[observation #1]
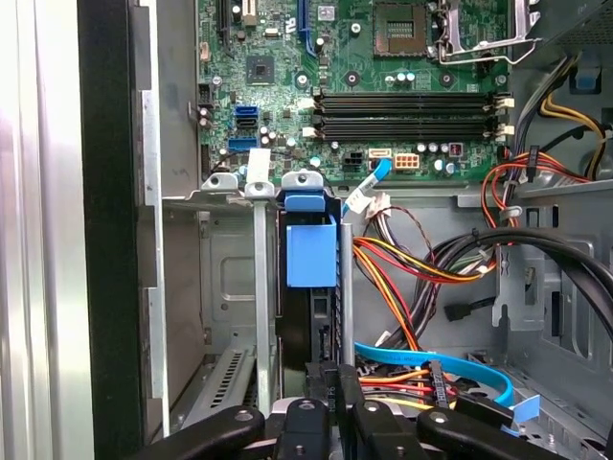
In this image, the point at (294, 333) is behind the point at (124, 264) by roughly 2.3 centimeters.
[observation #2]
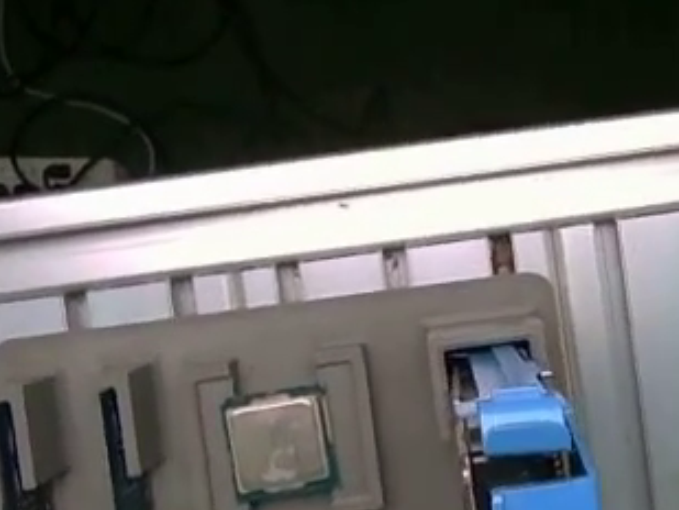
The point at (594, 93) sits 112.4 centimeters from the camera.
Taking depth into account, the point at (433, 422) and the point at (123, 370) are 10.9 centimeters apart.
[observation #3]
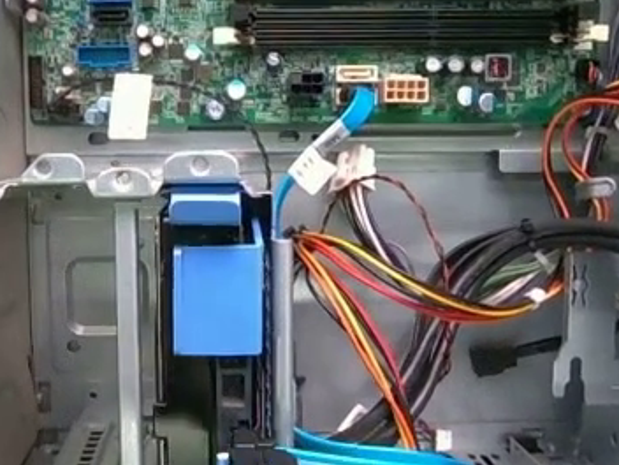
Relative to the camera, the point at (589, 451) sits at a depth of 33.4 centimeters.
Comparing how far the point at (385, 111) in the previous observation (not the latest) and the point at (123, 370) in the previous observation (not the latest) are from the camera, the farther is the point at (385, 111) in the previous observation (not the latest).
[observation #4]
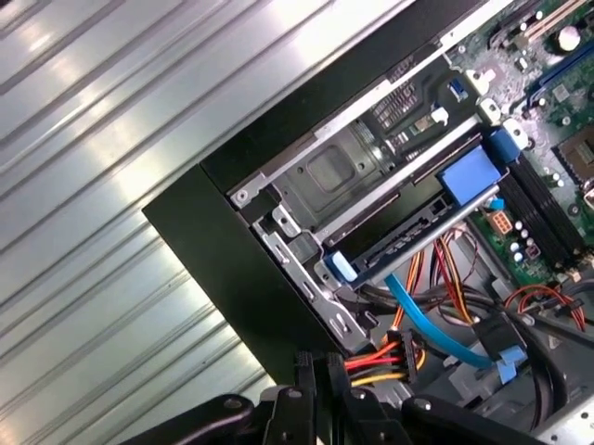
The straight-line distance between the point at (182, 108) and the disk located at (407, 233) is 25.3 centimeters.
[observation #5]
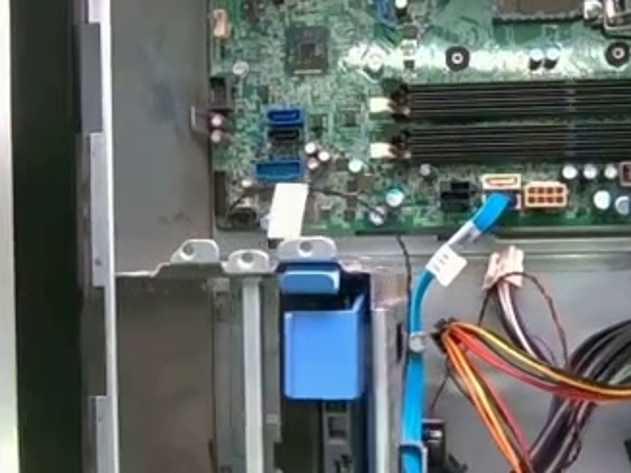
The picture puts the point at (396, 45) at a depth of 37.1 centimeters.
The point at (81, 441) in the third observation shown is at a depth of 28.7 centimeters.
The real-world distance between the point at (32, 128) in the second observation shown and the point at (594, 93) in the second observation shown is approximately 75.2 centimeters.
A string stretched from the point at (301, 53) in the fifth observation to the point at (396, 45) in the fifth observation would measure 4.6 centimeters.
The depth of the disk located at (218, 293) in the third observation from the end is 16.3 centimeters.
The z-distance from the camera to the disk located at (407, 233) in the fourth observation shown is 19.6 centimeters.
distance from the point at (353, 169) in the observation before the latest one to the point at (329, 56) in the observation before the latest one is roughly 11.0 centimeters
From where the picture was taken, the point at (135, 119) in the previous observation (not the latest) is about 34.6 centimeters away.
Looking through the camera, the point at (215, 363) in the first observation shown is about 30.2 centimeters away.
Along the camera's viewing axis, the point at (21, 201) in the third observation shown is 29.2 centimeters out.
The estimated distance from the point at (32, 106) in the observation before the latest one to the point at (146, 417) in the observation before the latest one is 31.8 centimeters.
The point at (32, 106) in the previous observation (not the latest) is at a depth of 34.3 centimeters.
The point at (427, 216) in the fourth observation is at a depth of 19.5 centimeters.
